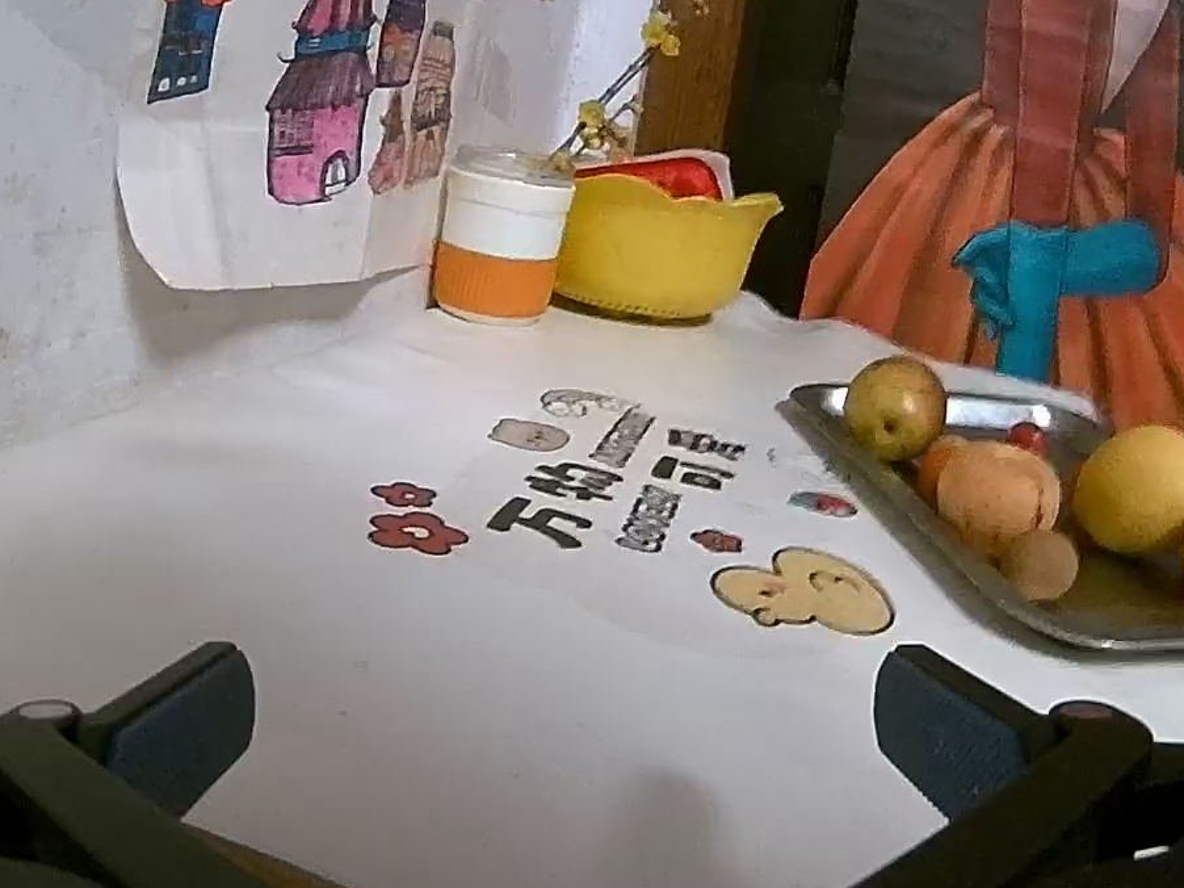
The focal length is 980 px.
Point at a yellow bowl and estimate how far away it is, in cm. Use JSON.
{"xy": [638, 248], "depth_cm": 66.4}
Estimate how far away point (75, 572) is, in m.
0.228
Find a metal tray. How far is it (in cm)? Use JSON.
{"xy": [1142, 593], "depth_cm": 33.9}
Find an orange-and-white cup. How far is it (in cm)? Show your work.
Location: (507, 206)
Edge pixels: (440, 227), (559, 247)
Size in pixels = √((559 - 440)² + (247 - 227)²) = 121 px
Physical size ≈ 7.7 cm
Distance from the camera = focal length × physical size / size in pixels = 980 × 7.7 / 121 = 62.4 cm
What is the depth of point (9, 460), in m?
0.279
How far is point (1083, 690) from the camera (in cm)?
25.9
